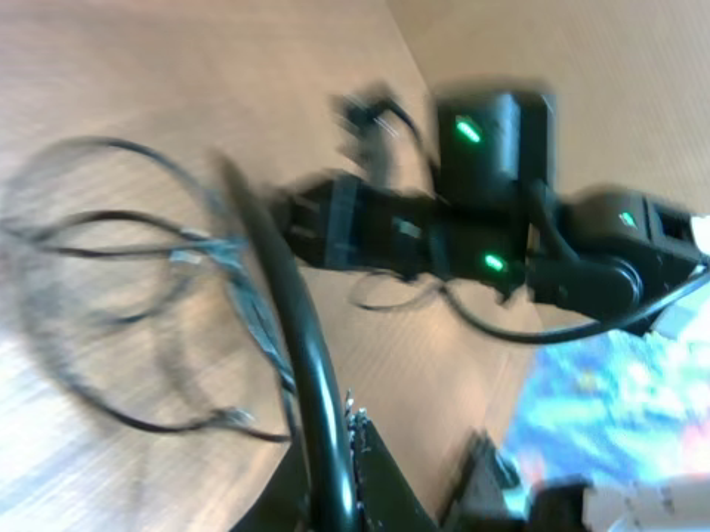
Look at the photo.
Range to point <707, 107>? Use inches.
It's about 27.6 inches away.
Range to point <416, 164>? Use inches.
It's about 29.5 inches away.
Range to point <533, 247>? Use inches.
It's about 11.0 inches away.
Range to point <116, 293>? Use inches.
It's about 13.0 inches away.
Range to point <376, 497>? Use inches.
It's about 2.4 inches away.
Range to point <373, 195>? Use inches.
It's about 12.9 inches away.
